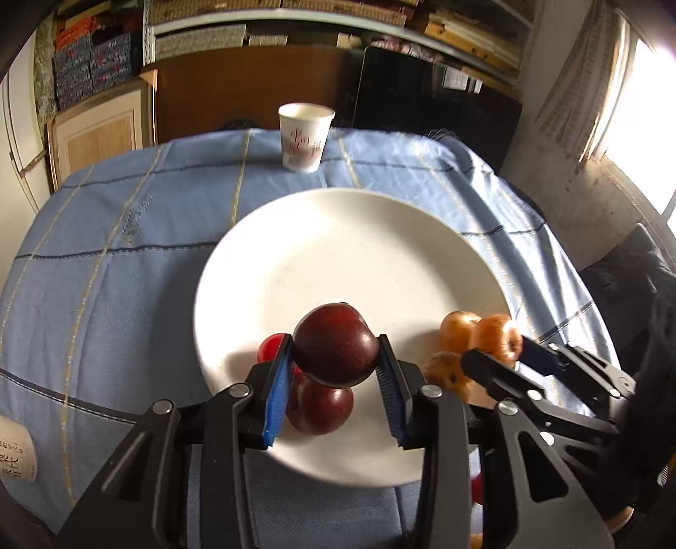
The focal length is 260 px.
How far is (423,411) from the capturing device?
2.84 inches

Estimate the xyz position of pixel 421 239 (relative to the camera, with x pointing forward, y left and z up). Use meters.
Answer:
(0.258, -0.090, 0.041)

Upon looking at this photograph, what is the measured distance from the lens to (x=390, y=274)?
0.778ft

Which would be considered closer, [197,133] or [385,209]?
[385,209]

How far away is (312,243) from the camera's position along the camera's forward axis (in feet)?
0.784

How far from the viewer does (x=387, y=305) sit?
0.218m

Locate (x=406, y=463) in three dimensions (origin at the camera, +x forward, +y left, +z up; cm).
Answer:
(12.3, -4.3, -11.1)

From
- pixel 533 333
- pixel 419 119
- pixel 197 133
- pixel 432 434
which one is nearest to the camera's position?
pixel 432 434

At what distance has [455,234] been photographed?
244mm

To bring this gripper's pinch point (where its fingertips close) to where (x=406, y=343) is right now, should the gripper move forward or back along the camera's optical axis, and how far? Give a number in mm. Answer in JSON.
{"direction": "forward", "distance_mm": 68}

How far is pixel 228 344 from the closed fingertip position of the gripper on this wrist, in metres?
0.073

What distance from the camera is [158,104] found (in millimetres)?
710

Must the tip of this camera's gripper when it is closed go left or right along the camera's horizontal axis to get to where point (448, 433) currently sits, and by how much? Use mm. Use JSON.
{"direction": "right", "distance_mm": 32}

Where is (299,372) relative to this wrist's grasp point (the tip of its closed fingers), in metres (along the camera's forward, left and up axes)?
(0.005, 0.019, -0.017)

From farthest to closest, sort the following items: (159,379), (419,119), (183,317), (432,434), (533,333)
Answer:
(419,119) > (533,333) > (183,317) > (159,379) > (432,434)

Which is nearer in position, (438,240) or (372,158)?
(438,240)

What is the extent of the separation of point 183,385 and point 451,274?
0.834 feet

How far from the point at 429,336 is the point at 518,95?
5.528 ft

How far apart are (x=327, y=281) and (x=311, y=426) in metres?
0.125

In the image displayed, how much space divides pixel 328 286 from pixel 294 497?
167 millimetres

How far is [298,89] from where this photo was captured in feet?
2.840

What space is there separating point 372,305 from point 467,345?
3.36 inches

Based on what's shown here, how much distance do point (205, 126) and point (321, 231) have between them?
1.018m

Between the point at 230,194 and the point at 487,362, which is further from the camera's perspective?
the point at 230,194

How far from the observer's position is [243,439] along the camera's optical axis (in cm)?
6.4

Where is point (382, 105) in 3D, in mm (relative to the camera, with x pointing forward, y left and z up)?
(923, -207, 744)

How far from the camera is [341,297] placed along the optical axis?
0.215m
